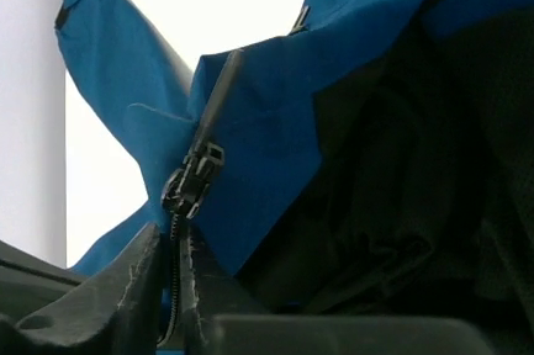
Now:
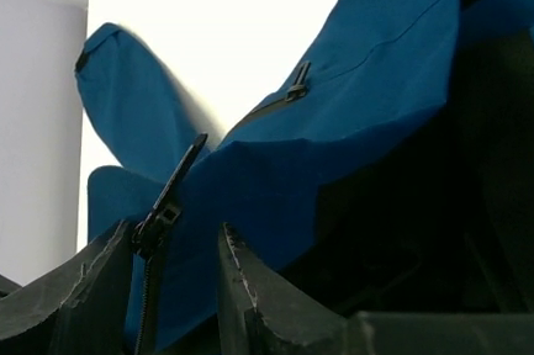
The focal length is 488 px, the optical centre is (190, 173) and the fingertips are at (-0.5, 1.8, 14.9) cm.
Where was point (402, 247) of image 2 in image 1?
[411, 232]
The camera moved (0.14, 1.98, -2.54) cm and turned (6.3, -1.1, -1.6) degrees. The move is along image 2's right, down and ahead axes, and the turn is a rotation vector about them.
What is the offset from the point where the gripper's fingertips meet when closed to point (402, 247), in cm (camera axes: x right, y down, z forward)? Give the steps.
In image 1: (411, 232)
Lens distortion: small
Without the rotation = (411, 232) rotated by (-6.3, 1.1, 1.6) degrees = (425, 295)
Disparity in y = 295 − 247 = 48 px
Pixels from centre = 295 − 173 = 122 px
Depth = (focal length × move down − pixels from centre × move ahead) / disparity = (488 × 1.98 − 122 × (-2.54)) / 48 = (966.24 − (-309.88)) / 48 = 1276.12 / 48 = 26.6 cm
Right of the camera = (x − centre x) × depth / focal length = (402 − 190) × 26.6 / 488 = 11.6 cm
Down from the camera = (y − centre y) × depth / focal length = (247 − 173) × 26.6 / 488 = 4.0 cm
Offset = (right, down, depth) − fingertips = (11.6, 4.0, 26.6) − (-0.5, 1.8, 14.9) = (12.1, 2.2, 11.7) cm
Is that point where the fingertips would close? no
